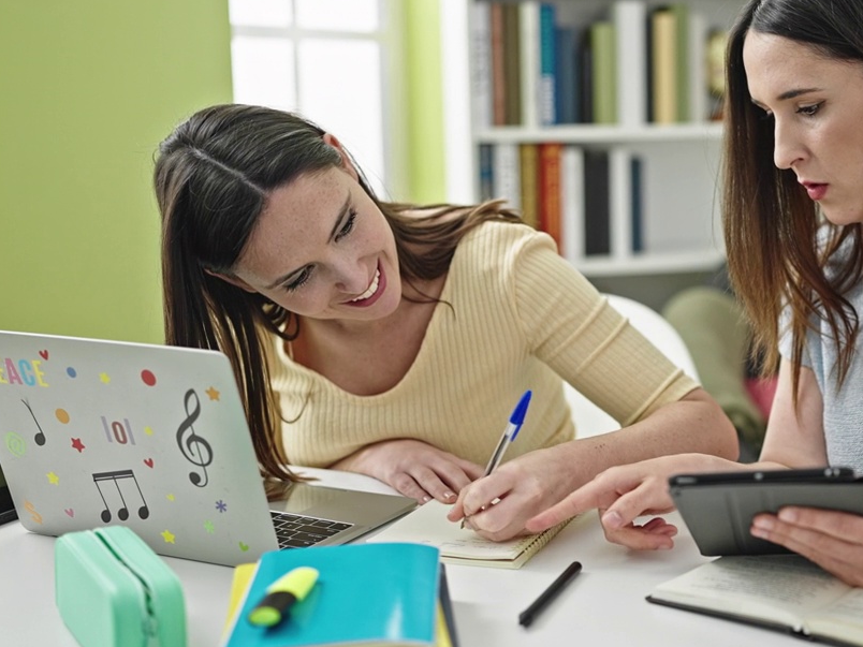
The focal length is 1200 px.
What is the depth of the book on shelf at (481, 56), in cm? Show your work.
Edge pixels: (479, 0), (483, 129)
True size across the line of sight ≈ 31.4 cm
Size in pixels = √((483 - 479)² + (129 - 0)²) = 129 px
Distance from the camera = focal length × true size / size in pixels = 1200 × 31.4 / 129 = 292.1 cm
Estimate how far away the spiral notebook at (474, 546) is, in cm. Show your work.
Edge pixels: (368, 541), (564, 523)
True size across the line of sight ≈ 18.8 cm
Size in pixels = √((564 - 368)² + (541 - 523)²) = 197 px
Distance from the camera = focal length × true size / size in pixels = 1200 × 18.8 / 197 = 114.5 cm
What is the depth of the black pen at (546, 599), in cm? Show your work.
Edge pixels: (519, 625), (581, 563)
True size across the line of sight ≈ 7.4 cm
Size in pixels = √((581 - 519)² + (625 - 563)²) = 88 px
Distance from the camera = focal length × true size / size in pixels = 1200 × 7.4 / 88 = 100.9 cm
